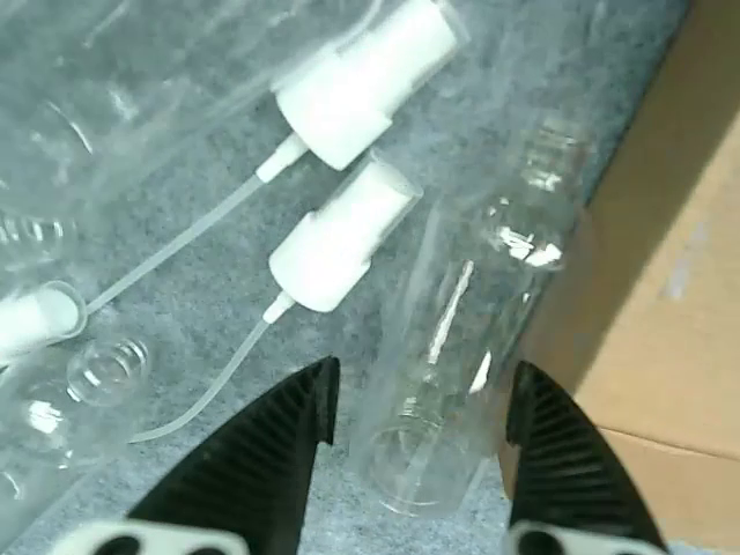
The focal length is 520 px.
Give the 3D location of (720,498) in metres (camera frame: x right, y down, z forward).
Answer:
(0.100, 0.065, 0.154)

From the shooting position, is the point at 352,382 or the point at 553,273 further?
the point at 352,382

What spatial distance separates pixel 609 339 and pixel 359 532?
0.467 feet

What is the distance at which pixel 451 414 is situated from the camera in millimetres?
179

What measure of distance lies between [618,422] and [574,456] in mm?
90

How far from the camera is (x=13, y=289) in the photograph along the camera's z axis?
16.4 centimetres

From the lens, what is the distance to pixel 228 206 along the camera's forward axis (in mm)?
147

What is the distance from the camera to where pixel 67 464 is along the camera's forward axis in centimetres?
20.2

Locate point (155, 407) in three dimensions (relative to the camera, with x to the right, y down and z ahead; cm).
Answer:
(-8.0, 4.6, 18.5)

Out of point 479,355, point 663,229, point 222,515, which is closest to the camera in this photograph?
point 222,515

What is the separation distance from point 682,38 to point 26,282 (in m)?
0.193

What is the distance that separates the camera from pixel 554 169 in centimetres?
13.8

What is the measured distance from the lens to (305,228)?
13.6 cm

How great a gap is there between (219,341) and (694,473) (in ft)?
0.511

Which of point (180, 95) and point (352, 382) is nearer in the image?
point (180, 95)

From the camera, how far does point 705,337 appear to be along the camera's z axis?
0.156 meters

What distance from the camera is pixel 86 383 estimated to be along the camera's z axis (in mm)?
181

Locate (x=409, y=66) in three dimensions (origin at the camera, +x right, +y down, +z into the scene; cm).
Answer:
(0.6, -4.7, 11.5)

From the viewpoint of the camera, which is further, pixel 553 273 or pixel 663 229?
pixel 553 273

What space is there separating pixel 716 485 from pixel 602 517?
10.6cm

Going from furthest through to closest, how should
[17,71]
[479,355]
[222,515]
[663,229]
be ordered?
[479,355], [17,71], [663,229], [222,515]

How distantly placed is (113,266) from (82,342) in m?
0.034

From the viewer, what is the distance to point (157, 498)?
0.081 metres
